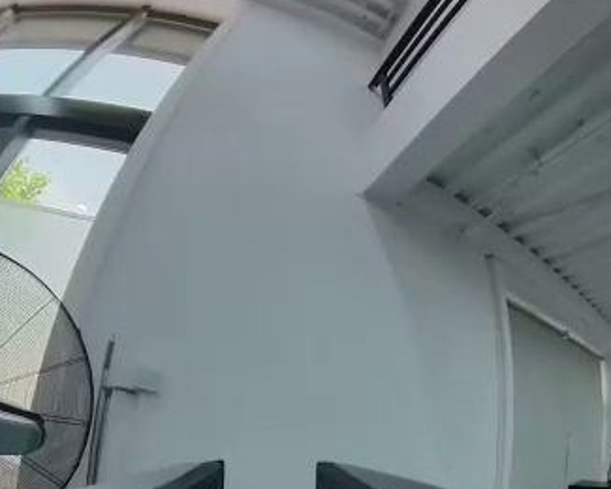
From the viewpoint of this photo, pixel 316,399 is 95cm away.
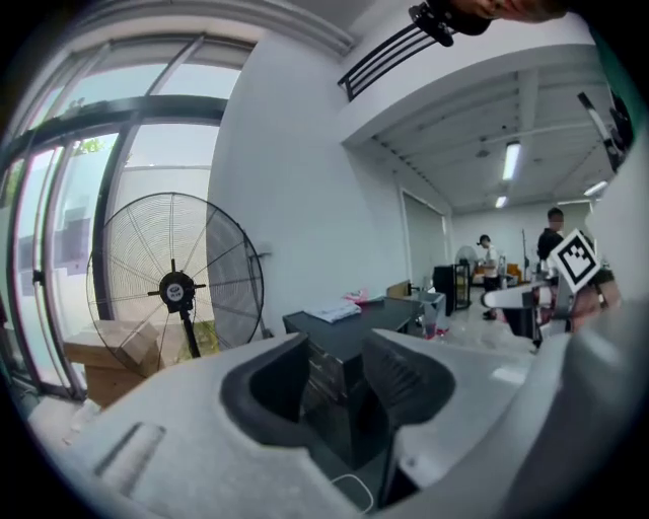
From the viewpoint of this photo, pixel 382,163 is 188cm away.
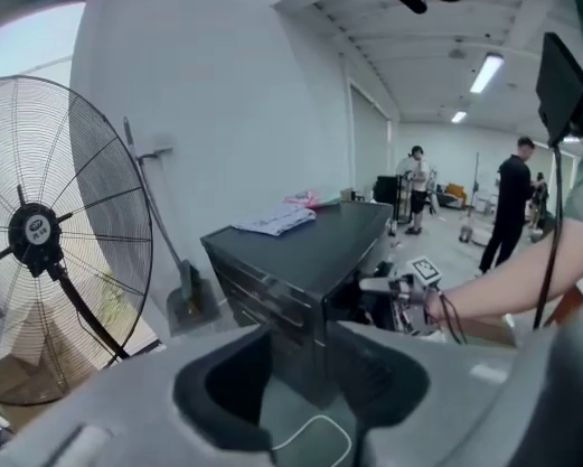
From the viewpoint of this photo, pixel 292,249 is 39cm away.
